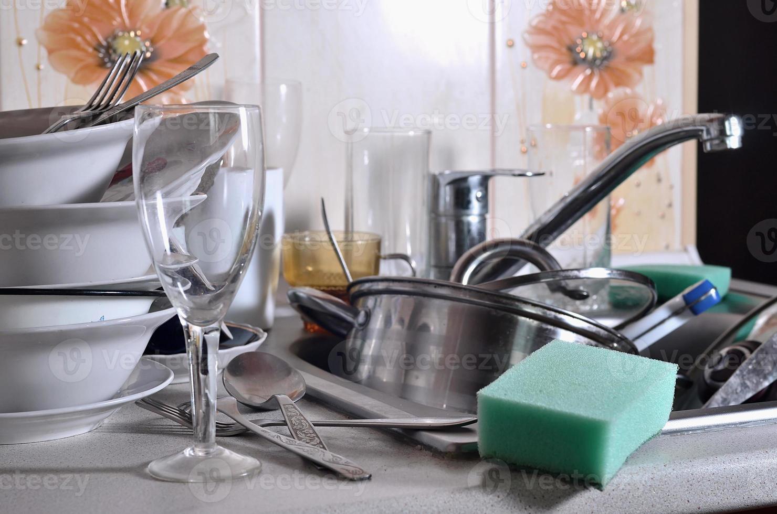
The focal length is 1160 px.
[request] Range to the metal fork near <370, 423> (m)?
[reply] 0.608 m
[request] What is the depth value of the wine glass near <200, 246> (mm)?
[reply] 531 mm
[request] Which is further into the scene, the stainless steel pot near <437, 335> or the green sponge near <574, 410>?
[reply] the stainless steel pot
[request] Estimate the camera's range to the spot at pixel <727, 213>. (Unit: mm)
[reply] 1209 mm
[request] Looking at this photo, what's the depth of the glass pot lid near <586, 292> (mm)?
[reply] 892 mm
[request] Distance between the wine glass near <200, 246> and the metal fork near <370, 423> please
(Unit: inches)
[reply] 5.6 in
